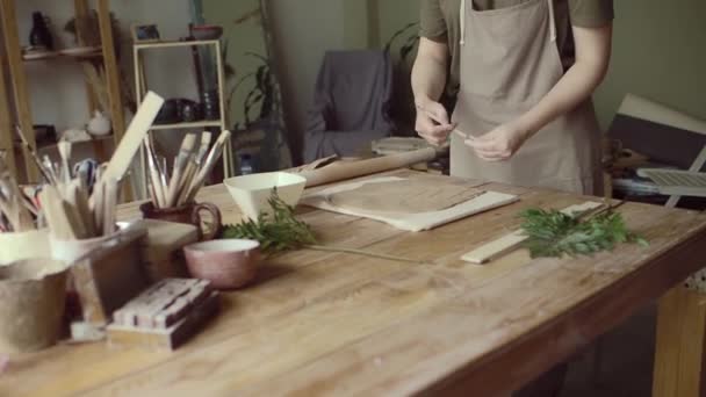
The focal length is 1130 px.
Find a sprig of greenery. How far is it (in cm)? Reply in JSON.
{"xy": [574, 233], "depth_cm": 217.9}
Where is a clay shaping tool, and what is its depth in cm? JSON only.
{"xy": [134, 136], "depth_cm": 197.0}
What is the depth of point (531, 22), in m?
2.86
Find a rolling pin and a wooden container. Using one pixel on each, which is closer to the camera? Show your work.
Rolling pin: at (366, 166), depth ≈ 282.0 cm
Wooden container: at (105, 271), depth ≈ 183.2 cm
Depths: 183.2 < 282.0
Closer to the camera: wooden container
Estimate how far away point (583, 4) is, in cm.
267.2
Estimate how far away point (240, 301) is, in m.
1.93
